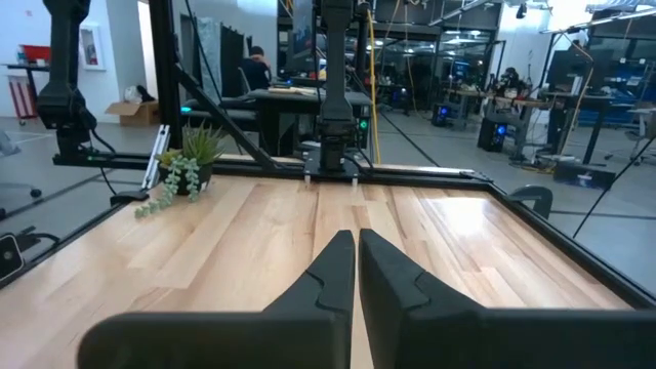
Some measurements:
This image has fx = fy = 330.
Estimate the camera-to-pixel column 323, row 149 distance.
758 millimetres
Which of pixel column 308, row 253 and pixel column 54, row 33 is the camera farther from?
Pixel column 54, row 33
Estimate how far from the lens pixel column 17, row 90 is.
4850 millimetres
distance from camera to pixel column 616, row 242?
2509 millimetres
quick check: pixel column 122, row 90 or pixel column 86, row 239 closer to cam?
Pixel column 86, row 239
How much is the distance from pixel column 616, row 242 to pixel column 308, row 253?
3061 millimetres
